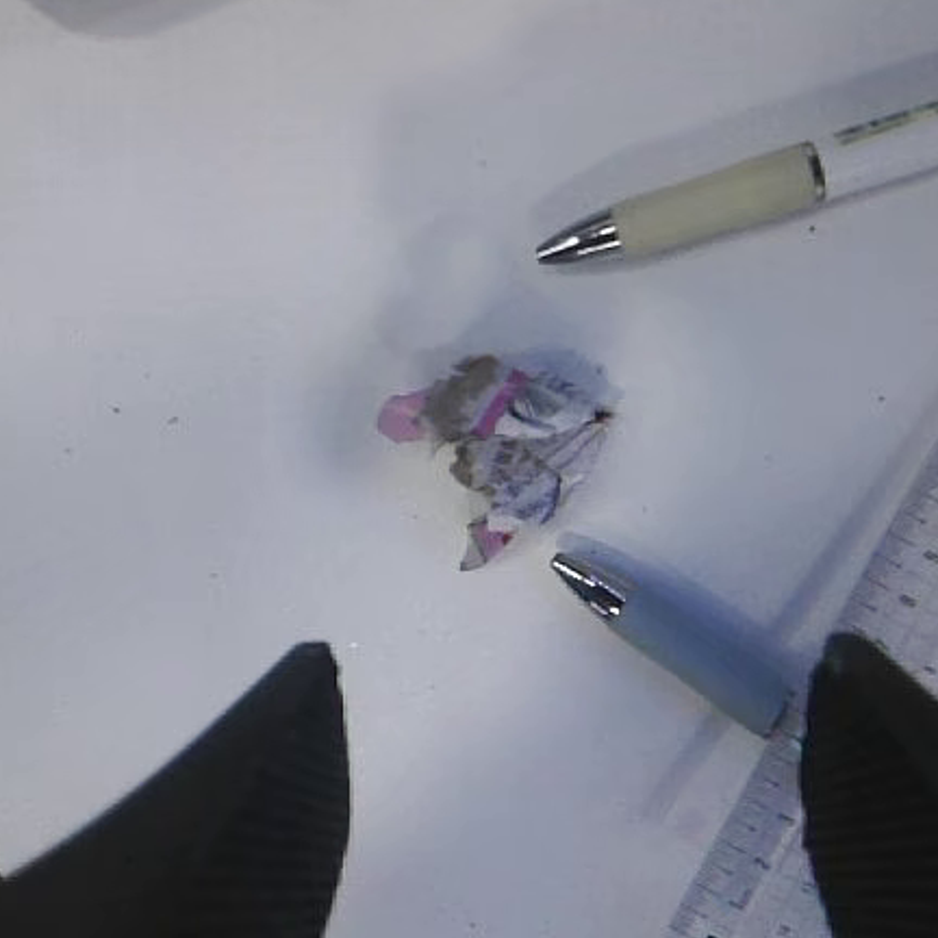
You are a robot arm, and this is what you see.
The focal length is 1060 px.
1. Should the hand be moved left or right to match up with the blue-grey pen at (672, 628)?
Right.
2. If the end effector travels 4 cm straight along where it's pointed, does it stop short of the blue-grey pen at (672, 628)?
Yep.
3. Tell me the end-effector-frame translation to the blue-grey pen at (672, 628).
2.2 cm to the right, then 4.9 cm down, then 7.9 cm forward.
